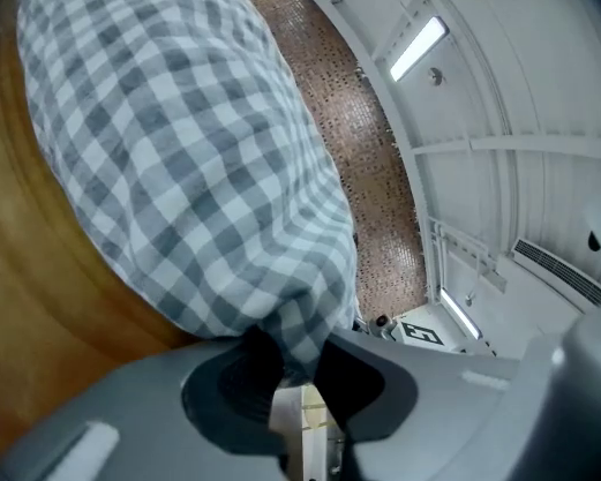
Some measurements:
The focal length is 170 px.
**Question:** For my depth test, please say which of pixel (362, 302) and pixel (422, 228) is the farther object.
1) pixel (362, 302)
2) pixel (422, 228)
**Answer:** 1) pixel (362, 302)

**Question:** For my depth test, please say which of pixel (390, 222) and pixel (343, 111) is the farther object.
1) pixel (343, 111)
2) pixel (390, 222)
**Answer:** 2) pixel (390, 222)

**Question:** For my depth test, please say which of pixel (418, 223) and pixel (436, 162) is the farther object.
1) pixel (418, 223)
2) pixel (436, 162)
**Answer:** 1) pixel (418, 223)

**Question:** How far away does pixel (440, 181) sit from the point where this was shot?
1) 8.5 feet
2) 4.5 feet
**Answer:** 1) 8.5 feet

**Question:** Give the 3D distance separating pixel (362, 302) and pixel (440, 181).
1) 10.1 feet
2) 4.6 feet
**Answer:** 1) 10.1 feet

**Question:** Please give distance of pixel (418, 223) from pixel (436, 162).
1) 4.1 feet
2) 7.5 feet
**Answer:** 1) 4.1 feet

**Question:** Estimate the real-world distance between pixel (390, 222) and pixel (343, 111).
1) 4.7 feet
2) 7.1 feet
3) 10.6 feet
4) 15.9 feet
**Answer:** 2) 7.1 feet

